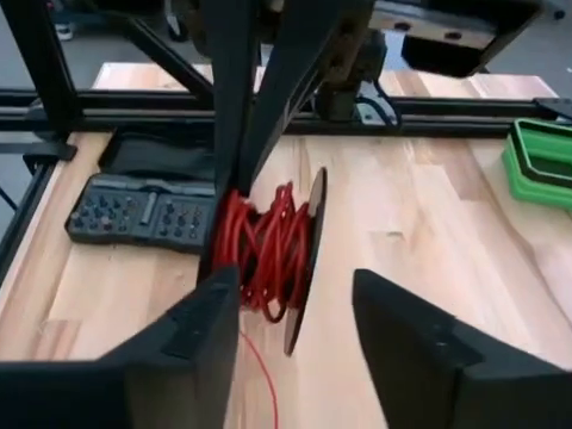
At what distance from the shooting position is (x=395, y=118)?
535mm

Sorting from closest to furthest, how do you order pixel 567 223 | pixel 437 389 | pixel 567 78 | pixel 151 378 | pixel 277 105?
1. pixel 151 378
2. pixel 437 389
3. pixel 277 105
4. pixel 567 223
5. pixel 567 78

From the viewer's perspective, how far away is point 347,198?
464 mm

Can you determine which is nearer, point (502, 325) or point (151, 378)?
point (151, 378)

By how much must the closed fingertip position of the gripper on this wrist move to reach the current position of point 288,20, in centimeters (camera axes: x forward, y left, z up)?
(2.6, 0.3, 8.7)

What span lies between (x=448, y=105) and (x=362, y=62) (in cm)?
19.6

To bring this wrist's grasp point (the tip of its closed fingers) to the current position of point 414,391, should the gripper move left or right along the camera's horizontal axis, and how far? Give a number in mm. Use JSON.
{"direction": "right", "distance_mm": 20}

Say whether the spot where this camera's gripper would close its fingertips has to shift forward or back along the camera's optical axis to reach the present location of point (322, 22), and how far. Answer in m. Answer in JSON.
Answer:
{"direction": "forward", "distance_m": 0.025}

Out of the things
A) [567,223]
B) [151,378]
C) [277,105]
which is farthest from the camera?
[567,223]

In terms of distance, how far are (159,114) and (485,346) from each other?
0.517m

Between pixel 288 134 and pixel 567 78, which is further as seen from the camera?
pixel 567 78

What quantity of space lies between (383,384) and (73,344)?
31.6 cm

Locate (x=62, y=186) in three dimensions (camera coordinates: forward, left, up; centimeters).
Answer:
(43.2, 26.0, 3.3)

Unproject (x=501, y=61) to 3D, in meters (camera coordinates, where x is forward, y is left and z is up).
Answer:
(2.463, -1.326, 0.948)

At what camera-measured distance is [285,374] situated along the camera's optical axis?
320 mm

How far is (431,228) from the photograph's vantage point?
0.446 meters

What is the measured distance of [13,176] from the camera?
1435 mm

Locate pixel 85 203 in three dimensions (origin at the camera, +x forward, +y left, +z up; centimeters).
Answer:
(39.6, 21.3, 1.2)

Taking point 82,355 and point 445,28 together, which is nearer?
point 445,28

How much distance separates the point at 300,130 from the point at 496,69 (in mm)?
2335

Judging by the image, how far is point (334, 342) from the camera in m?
0.344

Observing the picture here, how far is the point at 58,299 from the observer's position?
341 mm

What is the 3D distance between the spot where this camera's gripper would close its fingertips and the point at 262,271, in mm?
25

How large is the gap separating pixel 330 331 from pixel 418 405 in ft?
0.950

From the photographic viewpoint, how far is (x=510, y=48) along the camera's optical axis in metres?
2.589

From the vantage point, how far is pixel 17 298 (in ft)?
1.106

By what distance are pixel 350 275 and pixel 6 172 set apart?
158.6cm
